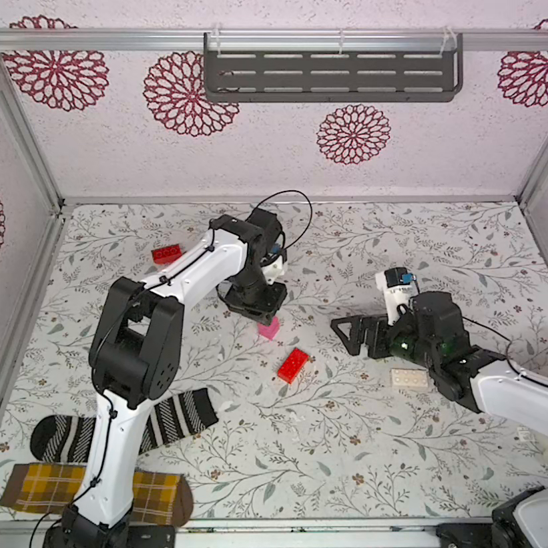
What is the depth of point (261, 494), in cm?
81.3
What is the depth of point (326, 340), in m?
0.996
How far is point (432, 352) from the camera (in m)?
0.697
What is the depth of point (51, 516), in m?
0.686
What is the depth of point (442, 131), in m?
1.145
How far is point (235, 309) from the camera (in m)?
0.887
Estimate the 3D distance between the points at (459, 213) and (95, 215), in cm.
88.9
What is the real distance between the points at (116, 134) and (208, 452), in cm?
71.3
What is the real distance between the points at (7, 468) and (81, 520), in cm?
27.4
